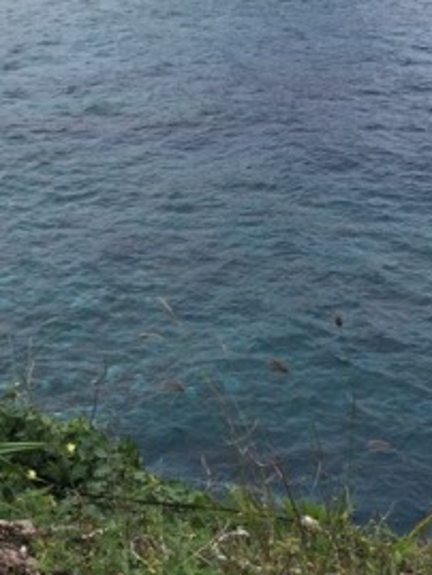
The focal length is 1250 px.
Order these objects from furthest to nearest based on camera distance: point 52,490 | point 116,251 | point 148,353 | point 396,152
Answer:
1. point 396,152
2. point 116,251
3. point 148,353
4. point 52,490

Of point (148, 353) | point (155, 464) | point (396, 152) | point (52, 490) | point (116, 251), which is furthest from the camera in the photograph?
point (396, 152)

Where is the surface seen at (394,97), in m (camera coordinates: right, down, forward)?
(4.79, -5.11, 33.26)

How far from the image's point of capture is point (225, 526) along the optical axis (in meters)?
6.43

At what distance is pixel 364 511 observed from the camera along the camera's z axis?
17176 millimetres

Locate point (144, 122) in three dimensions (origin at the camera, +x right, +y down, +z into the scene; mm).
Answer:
(-1831, -4218, 31991)

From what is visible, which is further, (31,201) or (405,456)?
(31,201)

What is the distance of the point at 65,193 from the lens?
2794 cm

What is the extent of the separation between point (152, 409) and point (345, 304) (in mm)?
4991

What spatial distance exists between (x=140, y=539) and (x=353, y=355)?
1540cm

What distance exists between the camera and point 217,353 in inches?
833

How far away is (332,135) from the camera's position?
101ft

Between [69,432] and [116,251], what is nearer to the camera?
[69,432]

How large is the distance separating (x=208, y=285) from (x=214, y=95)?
37.2 ft

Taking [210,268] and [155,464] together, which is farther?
[210,268]

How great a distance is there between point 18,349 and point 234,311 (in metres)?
3.93

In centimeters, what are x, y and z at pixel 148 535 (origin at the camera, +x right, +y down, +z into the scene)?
(-32, 119, 607)

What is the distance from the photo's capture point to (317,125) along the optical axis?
103 ft

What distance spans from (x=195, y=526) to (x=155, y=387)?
44.3ft

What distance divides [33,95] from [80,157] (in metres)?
4.77

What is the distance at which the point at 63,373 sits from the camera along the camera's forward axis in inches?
812

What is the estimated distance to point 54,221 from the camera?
87.6 feet

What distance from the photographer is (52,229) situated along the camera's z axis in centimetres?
2629
